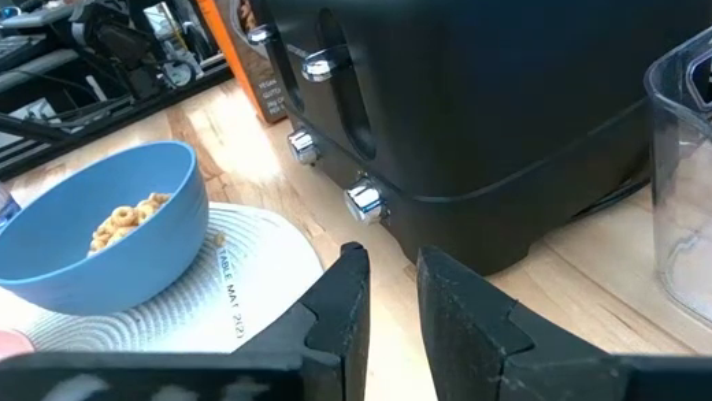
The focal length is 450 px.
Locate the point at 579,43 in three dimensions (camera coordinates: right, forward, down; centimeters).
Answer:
(10.8, 21.4, -7.6)

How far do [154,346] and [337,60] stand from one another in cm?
21.4

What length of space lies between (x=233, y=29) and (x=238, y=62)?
1.39 inches

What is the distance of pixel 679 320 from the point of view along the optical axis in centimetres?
21.0

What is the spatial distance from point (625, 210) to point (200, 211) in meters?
0.28

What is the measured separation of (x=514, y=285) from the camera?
0.25 meters

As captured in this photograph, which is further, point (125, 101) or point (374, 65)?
point (125, 101)

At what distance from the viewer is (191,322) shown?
295 mm

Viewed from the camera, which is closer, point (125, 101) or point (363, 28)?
point (363, 28)

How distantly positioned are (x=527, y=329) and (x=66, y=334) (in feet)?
1.17

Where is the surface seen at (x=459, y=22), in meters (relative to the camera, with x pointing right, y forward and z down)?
(0.042, 0.181, -0.073)

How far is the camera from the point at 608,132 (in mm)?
251

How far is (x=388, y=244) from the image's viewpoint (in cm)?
30.5

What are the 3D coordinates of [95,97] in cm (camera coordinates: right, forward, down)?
(-64.1, 106.4, -25.2)

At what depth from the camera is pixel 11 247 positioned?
30.6 centimetres

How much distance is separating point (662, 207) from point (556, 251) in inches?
2.85

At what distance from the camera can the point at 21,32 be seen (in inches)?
46.17

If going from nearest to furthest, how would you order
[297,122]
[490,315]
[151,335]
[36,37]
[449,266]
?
[490,315], [449,266], [151,335], [297,122], [36,37]

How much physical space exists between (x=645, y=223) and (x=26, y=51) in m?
1.32

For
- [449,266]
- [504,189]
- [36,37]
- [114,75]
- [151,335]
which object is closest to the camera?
[449,266]

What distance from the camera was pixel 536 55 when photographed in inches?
8.05

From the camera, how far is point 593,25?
21.2 cm

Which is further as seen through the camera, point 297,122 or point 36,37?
point 36,37
